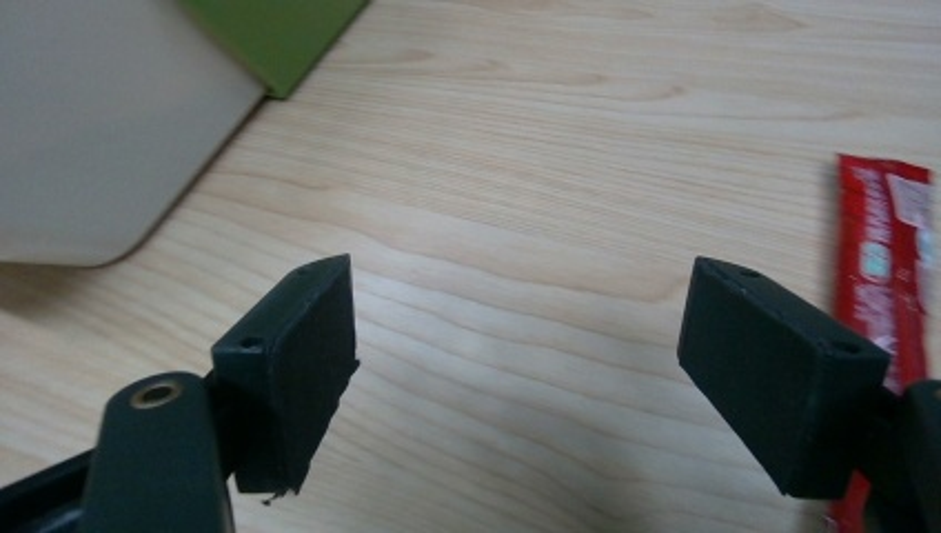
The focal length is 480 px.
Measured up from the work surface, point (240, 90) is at 0.017 metres.
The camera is 0.131 metres above the work surface.
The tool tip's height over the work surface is 0.035 metres.
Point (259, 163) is 0.000 metres above the work surface.
